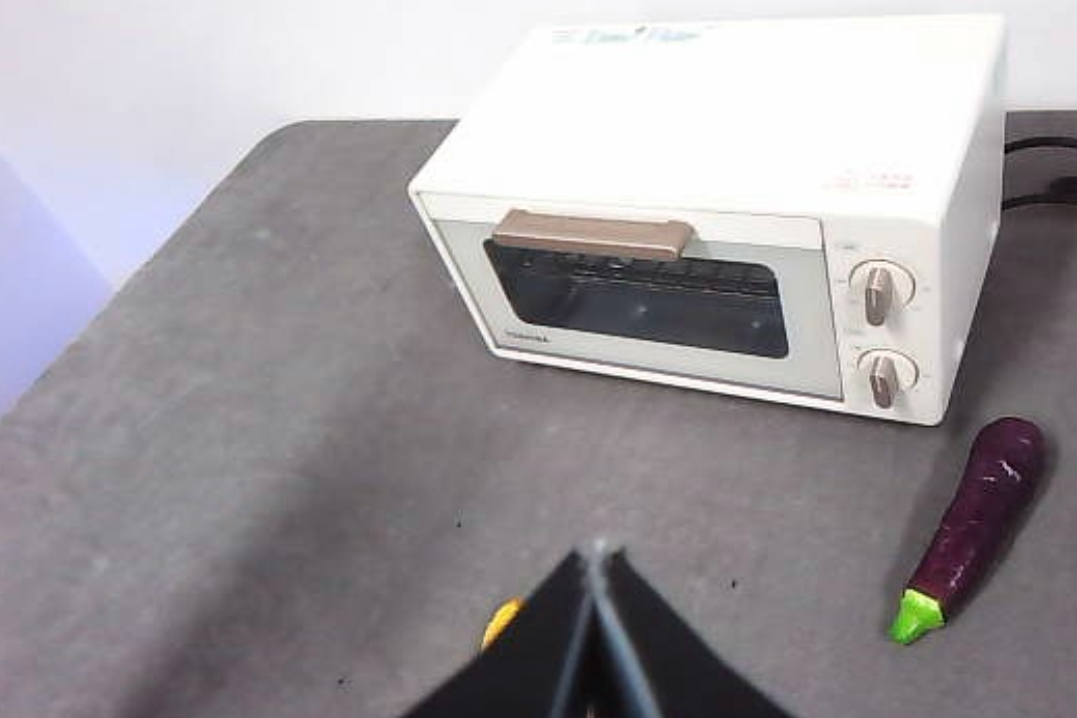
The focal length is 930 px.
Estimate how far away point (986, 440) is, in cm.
58.9
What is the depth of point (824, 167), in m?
0.546
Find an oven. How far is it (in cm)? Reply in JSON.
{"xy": [733, 208], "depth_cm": 54.8}
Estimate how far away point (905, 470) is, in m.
0.637
